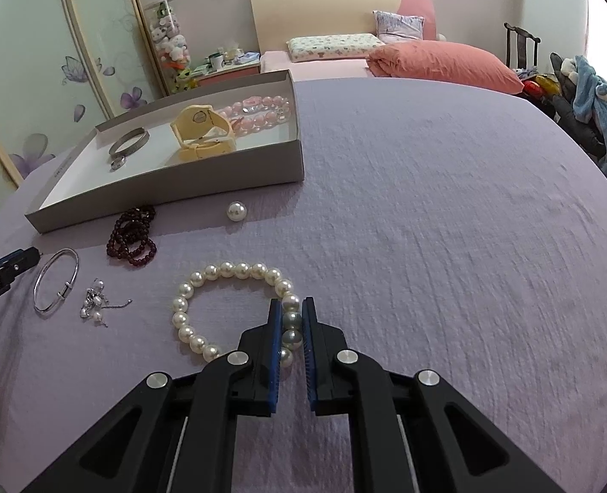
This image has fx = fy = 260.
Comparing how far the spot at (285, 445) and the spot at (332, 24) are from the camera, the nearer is the spot at (285, 445).
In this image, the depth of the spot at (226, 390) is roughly 6.1 centimetres.
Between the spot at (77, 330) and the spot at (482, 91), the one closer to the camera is the spot at (77, 330).
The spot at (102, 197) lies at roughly 17.6 centimetres from the camera.
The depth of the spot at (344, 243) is 15.6 centimetres.
